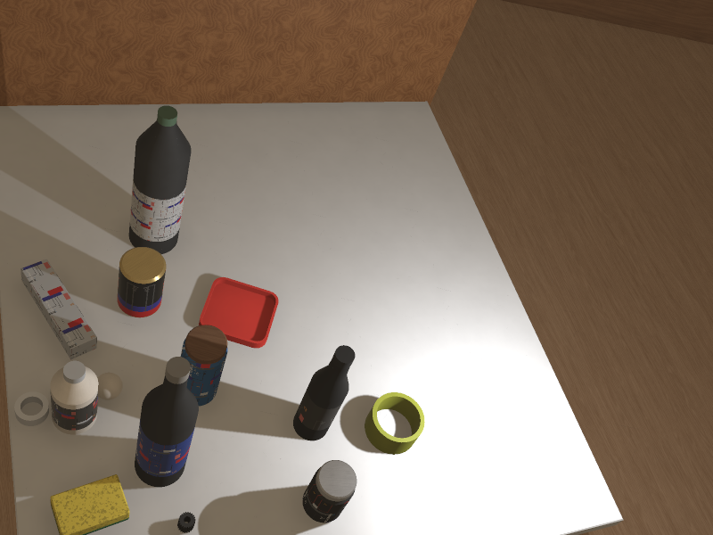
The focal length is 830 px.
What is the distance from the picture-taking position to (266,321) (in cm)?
146.6

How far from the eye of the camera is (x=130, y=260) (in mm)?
1338

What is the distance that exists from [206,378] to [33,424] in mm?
268

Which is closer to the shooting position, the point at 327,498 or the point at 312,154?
the point at 327,498

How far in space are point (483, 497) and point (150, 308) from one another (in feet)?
2.106

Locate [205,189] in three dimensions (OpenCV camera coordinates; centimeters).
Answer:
(-29.5, -15.2, 161.3)

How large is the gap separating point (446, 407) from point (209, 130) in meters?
0.748

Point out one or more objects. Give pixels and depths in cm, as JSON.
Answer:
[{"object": "jar", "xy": [205, 361], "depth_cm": 122.5}, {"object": "bottle", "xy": [159, 183], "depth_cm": 133.9}, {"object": "gear", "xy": [184, 525], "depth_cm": 119.8}]

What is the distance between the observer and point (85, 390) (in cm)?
118.5

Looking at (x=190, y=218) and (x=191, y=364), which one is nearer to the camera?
(x=191, y=364)

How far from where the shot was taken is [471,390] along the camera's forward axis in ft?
4.910

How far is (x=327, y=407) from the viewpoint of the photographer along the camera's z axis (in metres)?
1.264

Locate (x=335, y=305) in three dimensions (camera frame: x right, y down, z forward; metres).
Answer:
(-0.039, 0.070, 1.530)

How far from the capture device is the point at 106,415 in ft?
4.232

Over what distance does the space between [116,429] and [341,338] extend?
0.423m

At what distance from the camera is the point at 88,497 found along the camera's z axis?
1180 mm

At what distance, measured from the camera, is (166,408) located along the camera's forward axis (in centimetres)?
108.0
